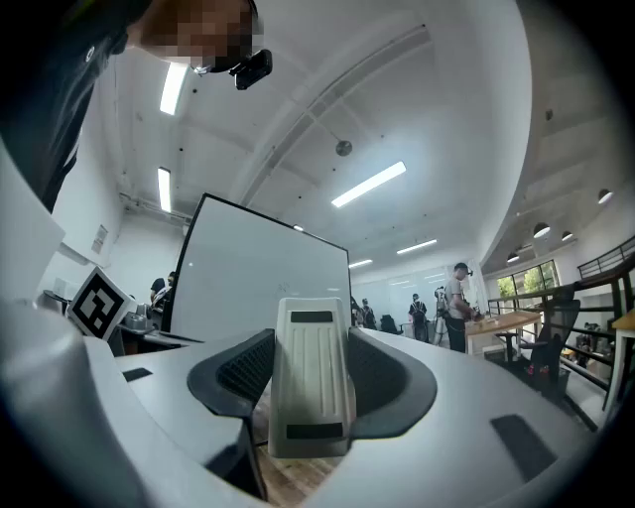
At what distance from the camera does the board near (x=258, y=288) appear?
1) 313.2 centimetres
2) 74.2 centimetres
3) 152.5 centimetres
2) 74.2 centimetres
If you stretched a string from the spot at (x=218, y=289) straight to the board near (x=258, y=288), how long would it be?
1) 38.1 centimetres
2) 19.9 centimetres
2) 19.9 centimetres
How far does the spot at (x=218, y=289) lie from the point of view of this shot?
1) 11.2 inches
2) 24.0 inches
2) 24.0 inches
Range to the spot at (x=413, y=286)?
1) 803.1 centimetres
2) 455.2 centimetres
2) 455.2 centimetres
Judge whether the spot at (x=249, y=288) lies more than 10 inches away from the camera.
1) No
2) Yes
2) Yes
